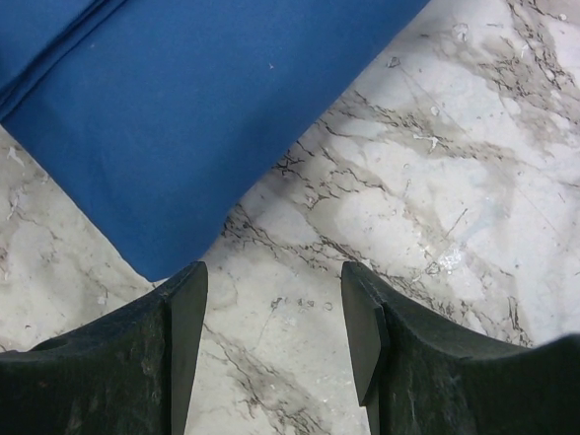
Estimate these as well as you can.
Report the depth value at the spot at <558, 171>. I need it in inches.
9.3in
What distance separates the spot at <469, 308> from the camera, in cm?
24.6cm
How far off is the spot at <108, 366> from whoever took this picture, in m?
0.066m
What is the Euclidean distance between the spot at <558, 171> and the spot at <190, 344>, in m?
0.239m
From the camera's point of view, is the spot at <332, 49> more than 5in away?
yes
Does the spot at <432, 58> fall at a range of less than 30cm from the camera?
yes
